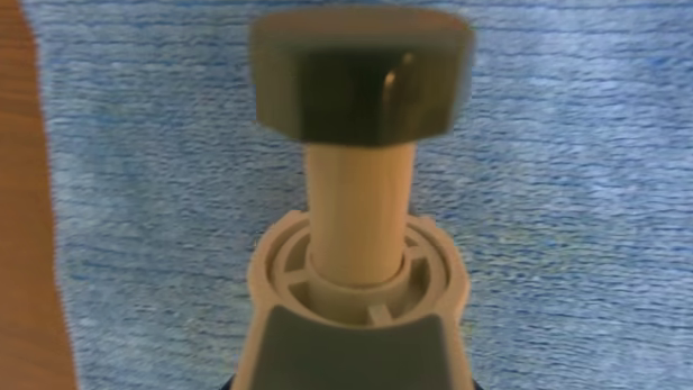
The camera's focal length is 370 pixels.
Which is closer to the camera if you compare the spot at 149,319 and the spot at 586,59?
spot at 586,59
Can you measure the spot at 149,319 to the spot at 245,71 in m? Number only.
0.118
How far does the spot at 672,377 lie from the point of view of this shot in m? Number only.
0.140
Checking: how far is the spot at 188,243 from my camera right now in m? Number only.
0.148
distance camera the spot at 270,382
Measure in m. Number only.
0.064
